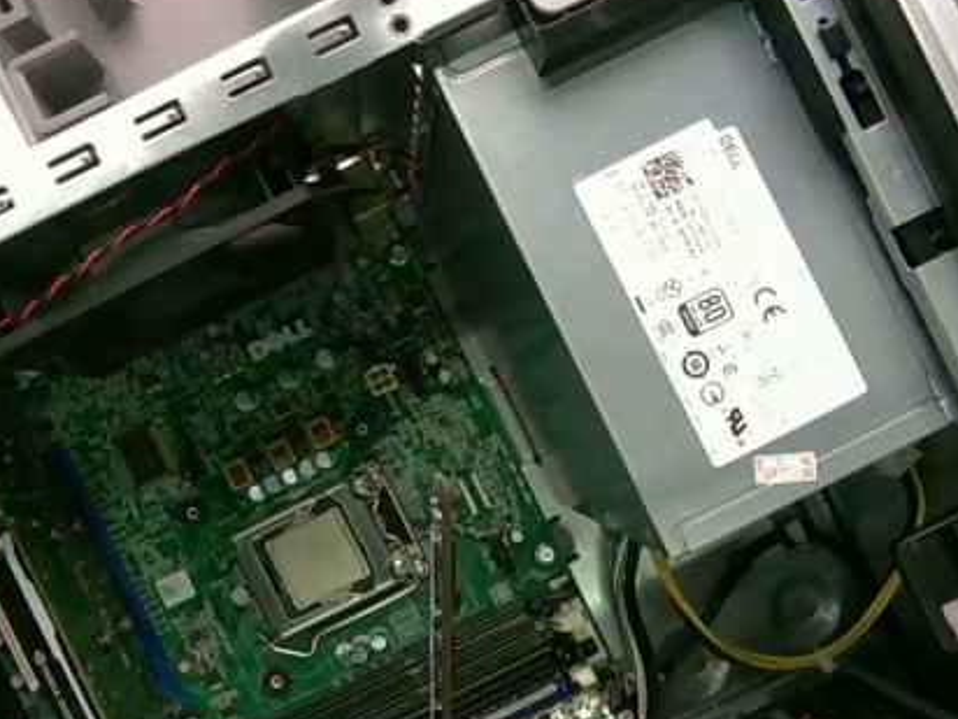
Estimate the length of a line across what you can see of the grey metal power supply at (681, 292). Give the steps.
True size ≈ 11.6 cm
Edge pixels: (573, 75), (786, 501)
Apparent size = sqrt((786 - 573)^2 + (501 - 75)^2) = 476 px
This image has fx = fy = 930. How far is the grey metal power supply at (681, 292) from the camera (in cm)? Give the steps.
Distance = focal length * true size / apparent size = 930 * 11.6 / 476 = 22.7 cm
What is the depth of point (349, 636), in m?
0.367
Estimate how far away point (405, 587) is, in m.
0.363
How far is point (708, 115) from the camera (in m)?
0.224
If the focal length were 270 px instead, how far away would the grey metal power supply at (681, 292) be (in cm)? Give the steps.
Distance = focal length * true size / apparent size = 270 * 11.6 / 476 = 6.6 cm
